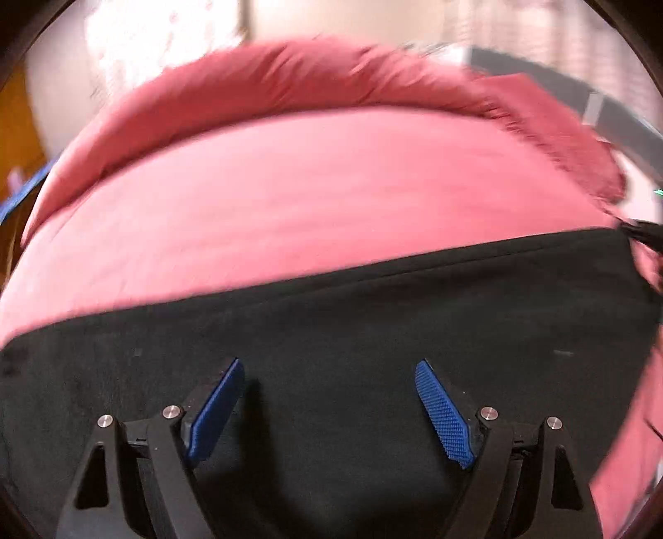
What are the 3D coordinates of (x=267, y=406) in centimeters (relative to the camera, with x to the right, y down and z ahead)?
(-3.1, 6.7, 12.4)

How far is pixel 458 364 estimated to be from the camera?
0.442 ft

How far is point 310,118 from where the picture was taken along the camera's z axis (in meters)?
0.477

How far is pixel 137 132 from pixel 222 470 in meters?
0.709

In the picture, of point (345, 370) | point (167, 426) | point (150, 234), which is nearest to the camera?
point (167, 426)

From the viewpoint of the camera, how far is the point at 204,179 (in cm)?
30.1

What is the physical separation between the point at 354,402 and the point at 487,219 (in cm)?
25.9

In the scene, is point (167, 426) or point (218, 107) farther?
point (218, 107)

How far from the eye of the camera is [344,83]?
1.740 ft

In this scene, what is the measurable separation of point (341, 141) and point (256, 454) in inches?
17.02

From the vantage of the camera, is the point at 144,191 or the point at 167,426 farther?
the point at 144,191

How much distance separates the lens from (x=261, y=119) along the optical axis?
0.494 meters

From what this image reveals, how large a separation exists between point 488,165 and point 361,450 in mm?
508

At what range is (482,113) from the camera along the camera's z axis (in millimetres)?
696

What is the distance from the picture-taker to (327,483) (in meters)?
0.099

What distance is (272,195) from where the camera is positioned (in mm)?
264

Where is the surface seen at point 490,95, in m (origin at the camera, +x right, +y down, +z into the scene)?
(0.677, -0.773, 0.650)

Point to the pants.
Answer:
(331, 315)
